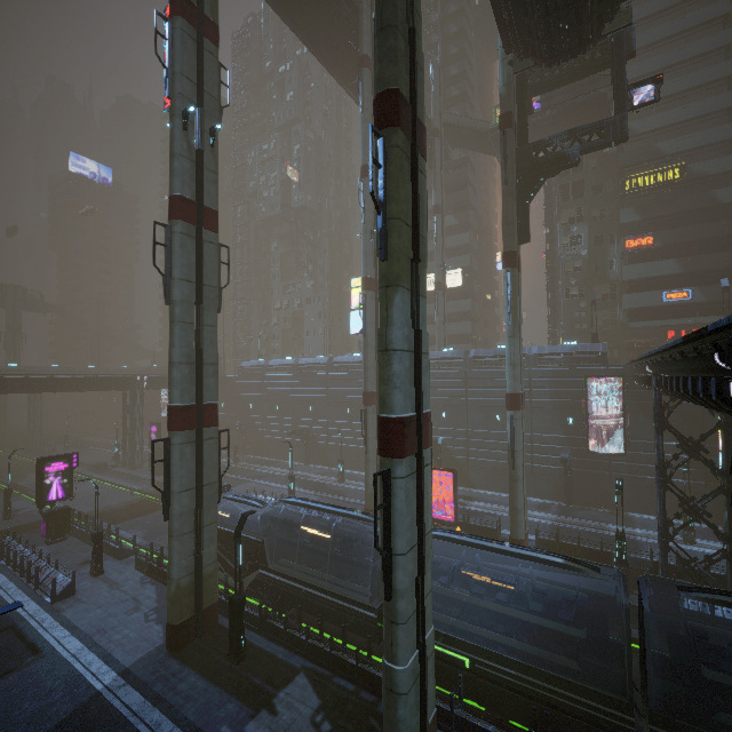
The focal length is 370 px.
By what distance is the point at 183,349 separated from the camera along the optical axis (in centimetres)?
1567

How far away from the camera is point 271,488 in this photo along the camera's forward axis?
123ft

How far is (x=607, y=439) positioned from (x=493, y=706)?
24984mm

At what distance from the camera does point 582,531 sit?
26469 mm

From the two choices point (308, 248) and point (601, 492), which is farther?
point (308, 248)

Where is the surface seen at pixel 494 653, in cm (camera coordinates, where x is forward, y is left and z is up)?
(1219, -428, -958)

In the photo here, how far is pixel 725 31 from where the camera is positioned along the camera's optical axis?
113 feet

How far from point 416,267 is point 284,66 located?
271 ft

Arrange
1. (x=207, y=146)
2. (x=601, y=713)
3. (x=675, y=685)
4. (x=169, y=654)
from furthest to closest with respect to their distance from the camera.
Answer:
(x=207, y=146), (x=169, y=654), (x=675, y=685), (x=601, y=713)

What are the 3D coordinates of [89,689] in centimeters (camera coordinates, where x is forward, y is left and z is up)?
(1342, 1013, -1185)

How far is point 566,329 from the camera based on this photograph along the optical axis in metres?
42.3

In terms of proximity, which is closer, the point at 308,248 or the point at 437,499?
the point at 437,499

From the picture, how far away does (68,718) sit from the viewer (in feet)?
40.2

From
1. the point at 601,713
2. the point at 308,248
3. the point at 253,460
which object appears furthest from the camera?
the point at 308,248

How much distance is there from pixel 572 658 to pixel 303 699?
9554mm

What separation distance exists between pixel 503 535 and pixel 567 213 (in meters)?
36.8

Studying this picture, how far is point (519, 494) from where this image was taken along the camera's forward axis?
894 inches

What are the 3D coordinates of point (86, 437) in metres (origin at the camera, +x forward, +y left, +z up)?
(73.44, 56.11, -14.34)

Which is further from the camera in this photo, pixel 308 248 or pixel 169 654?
pixel 308 248

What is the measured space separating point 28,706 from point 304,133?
74.9m

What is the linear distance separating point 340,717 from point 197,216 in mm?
19997

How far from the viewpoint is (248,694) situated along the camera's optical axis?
1309 centimetres

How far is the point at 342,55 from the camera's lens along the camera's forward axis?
111ft
